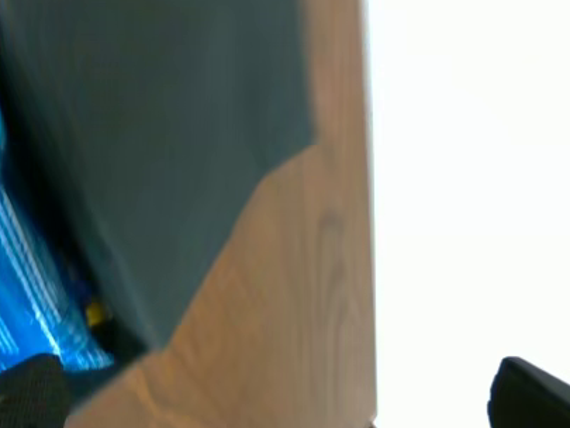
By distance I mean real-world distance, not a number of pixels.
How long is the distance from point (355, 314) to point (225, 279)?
11.27 inches

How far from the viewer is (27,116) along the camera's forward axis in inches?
9.64

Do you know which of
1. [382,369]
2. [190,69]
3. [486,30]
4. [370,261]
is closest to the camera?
[190,69]

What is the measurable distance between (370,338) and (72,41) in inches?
23.56

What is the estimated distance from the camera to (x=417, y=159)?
0.483 m

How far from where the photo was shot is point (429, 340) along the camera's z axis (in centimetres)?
62.4

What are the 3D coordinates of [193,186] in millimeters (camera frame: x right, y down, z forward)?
(-70, -21, 349)

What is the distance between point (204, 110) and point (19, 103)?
12.6 cm

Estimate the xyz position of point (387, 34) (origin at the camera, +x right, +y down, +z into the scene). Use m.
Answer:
(0.096, -0.168, 0.431)

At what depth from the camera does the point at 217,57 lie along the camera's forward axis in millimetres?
325

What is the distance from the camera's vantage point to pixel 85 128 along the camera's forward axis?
0.272 m

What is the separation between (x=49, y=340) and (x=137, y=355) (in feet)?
0.386

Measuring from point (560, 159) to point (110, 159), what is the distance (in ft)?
1.166

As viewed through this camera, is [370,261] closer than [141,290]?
No

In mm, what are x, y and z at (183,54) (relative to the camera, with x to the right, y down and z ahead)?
(-68, -107, 305)

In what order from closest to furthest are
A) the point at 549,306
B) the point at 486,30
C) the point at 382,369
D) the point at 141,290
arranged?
the point at 141,290 < the point at 486,30 < the point at 549,306 < the point at 382,369

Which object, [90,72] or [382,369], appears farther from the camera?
[382,369]

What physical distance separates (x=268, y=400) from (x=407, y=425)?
0.357 metres

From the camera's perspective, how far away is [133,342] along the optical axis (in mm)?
353

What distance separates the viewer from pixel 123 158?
29.7cm

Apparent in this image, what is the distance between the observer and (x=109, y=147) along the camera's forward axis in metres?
0.287

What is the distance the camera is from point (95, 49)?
0.856 feet

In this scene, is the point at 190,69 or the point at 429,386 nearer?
the point at 190,69
